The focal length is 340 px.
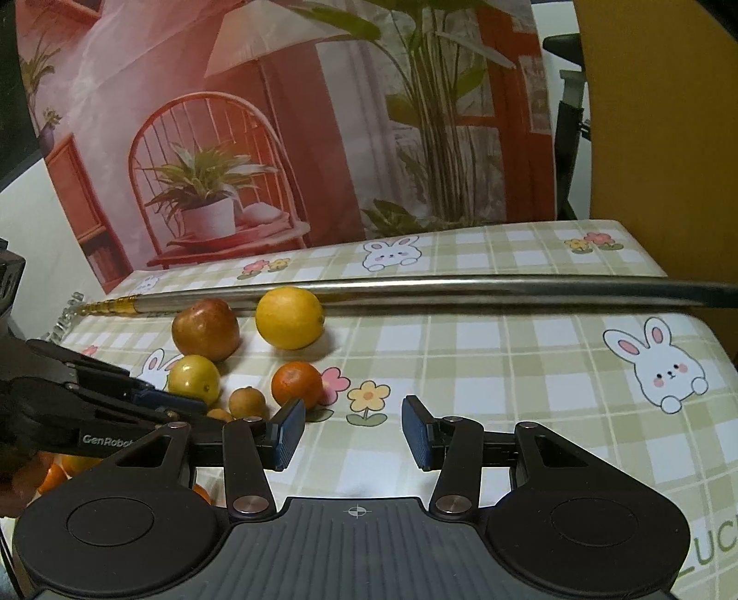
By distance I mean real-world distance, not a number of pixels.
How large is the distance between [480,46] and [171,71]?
1.909ft

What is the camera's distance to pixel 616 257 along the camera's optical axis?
0.297 m

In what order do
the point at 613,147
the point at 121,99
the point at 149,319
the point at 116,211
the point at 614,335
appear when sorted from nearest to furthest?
the point at 614,335 < the point at 613,147 < the point at 149,319 < the point at 121,99 < the point at 116,211

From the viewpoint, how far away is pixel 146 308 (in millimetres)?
442

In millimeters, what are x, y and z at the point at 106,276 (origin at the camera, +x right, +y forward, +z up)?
(-748, 838, 141)

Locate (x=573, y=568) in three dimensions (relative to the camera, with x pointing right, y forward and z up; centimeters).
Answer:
(3.2, 3.4, -3.6)

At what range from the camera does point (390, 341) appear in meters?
0.287

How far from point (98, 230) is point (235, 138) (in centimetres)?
51.3

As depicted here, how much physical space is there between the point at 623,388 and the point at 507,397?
0.089 metres

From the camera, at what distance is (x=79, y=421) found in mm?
113

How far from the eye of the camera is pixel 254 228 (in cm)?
70.1

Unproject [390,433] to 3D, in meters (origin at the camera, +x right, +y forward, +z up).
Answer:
(0.023, 0.216, -0.071)

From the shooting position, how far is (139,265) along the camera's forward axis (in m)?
0.803

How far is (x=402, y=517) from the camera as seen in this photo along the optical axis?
53mm

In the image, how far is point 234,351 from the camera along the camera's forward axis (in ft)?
1.079

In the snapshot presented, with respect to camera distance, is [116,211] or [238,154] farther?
[116,211]

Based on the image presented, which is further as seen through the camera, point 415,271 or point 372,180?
point 372,180

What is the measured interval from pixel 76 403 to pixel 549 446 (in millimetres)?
195

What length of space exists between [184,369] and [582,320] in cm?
33.0

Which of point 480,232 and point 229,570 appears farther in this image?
point 480,232

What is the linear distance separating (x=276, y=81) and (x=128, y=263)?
0.633 meters

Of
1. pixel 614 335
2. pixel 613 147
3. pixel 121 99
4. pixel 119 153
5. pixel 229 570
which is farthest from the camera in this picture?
pixel 119 153

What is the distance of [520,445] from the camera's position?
78 millimetres
